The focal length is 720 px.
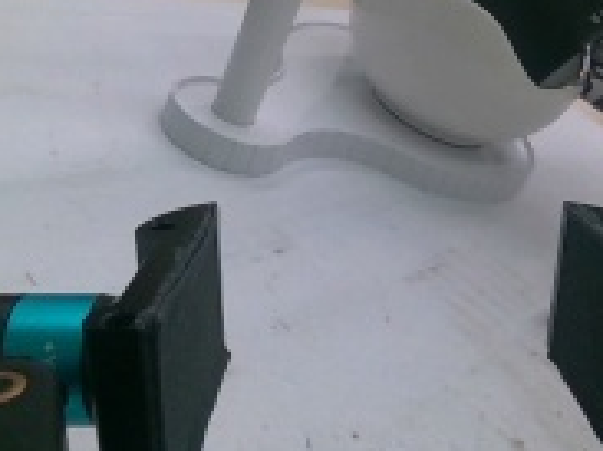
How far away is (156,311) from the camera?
0.078 meters

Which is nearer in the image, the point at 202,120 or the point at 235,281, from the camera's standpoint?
the point at 235,281

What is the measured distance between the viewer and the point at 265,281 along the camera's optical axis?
0.260m

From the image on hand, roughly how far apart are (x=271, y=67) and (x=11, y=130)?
0.108 m

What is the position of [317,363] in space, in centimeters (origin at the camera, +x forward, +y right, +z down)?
(23.7, 0.6, 4.6)

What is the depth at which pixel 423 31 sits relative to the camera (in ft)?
1.131

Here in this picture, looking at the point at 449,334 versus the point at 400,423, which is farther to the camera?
the point at 449,334

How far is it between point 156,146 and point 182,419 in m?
0.231

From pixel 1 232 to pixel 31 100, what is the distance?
8.5cm

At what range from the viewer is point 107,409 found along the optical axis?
0.077 meters

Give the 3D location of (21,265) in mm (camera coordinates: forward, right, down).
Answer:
(221, -86, 12)

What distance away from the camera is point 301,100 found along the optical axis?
36.5 cm

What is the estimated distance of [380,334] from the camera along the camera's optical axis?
26.2 cm

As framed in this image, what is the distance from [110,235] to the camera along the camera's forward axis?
0.248 meters

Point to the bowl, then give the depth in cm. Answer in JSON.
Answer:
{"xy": [436, 70], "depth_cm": 35.2}

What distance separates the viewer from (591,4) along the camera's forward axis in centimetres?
34.2

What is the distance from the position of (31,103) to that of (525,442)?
0.756ft

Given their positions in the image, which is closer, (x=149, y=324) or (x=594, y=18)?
(x=149, y=324)
